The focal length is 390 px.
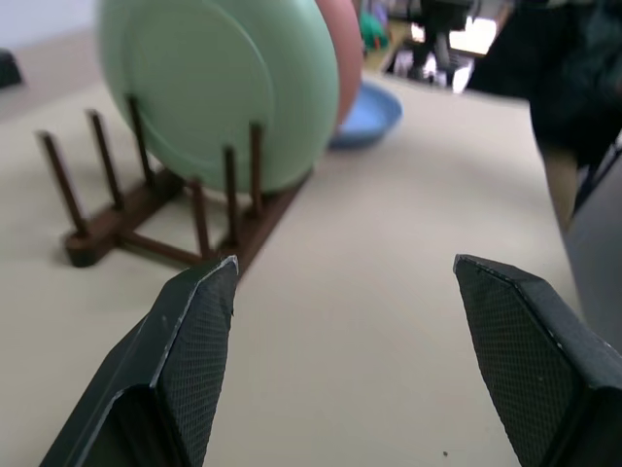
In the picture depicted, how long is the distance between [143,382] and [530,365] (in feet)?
0.215

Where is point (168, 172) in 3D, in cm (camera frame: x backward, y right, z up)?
(-34.1, -12.6, 5.9)

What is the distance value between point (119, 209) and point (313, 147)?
160 mm

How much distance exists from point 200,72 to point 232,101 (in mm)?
28

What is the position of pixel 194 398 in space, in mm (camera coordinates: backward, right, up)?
(-69, -21, -29)

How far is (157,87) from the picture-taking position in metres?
0.274

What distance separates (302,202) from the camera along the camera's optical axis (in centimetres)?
35.7

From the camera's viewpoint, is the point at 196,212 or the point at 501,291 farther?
the point at 196,212

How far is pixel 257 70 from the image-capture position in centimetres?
24.4

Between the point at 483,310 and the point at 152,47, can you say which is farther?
the point at 152,47

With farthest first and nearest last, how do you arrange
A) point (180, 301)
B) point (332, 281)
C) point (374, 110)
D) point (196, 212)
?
point (374, 110) → point (332, 281) → point (196, 212) → point (180, 301)

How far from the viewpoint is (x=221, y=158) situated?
295 mm

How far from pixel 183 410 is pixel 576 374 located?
63mm

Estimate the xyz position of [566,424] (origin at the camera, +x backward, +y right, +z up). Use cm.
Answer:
(-6.0, 4.1, -2.9)

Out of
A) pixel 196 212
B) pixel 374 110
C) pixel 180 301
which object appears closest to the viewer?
pixel 180 301

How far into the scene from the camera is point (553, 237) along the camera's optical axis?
1.183 ft

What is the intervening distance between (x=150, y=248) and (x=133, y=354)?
23.8 centimetres

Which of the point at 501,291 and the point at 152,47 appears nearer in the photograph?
the point at 501,291

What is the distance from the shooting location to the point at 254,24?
0.228 metres

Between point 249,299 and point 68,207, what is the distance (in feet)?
0.452

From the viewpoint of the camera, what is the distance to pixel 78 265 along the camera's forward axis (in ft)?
0.885

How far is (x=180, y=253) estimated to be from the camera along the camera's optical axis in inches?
10.94

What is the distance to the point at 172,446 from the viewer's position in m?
0.062
